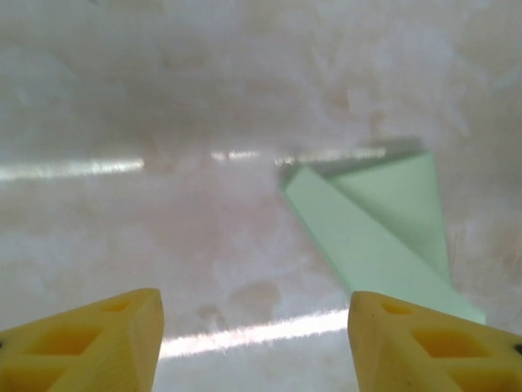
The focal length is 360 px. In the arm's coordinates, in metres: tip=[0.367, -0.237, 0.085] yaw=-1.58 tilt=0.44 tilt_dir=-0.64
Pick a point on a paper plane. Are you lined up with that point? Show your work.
Paper plane: pixel (380, 231)
Where the gripper would land: (214, 236)
Error right in the image ≈ 0.080 m
Error up in the image ≈ 0.000 m
Image right, in the arm's axes = (cos(yaw), sin(yaw)) = (cos(-1.58), sin(-1.58)) = (-0.009, -1.000)
Image up, in the arm's axes = (-sin(yaw), cos(yaw)) = (1.000, -0.009)
Move = error right × image right + error up × image up = 0.080 × (-0.009, -1.000) + 0.000 × (1.000, -0.009) = (-0.001, -0.080) m
New position = tip + move = (0.367, -0.237) + (-0.001, -0.080) = (0.366, -0.317) m
Distance to move = √((-0.001)² + (-0.080)²) = 0.080 m
Lined up (within 0.02 m)? 0.080 ≥ 0.02, so no
